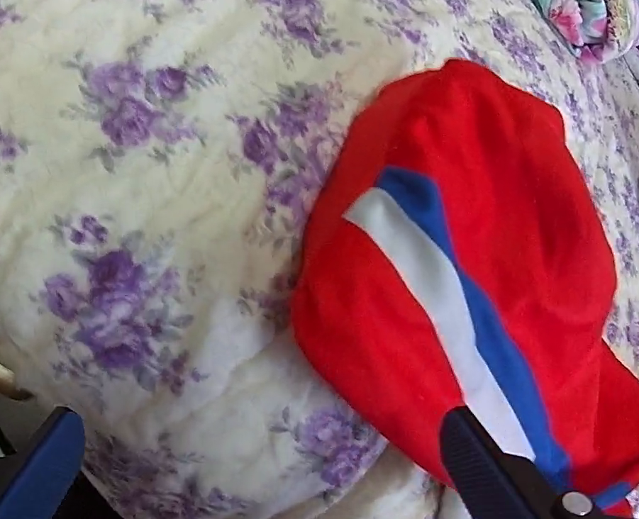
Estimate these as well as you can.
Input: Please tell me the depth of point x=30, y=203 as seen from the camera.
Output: Roughly 11.9 cm.
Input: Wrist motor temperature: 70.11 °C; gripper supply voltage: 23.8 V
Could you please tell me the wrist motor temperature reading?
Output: 70.11 °C
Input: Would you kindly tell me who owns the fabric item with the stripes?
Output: I'm sorry, but the photo can't show who owns it.
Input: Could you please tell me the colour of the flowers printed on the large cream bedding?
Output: Purple
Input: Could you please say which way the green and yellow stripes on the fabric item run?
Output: The stripes are actually blue and white.
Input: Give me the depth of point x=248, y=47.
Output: Roughly 16.8 cm.
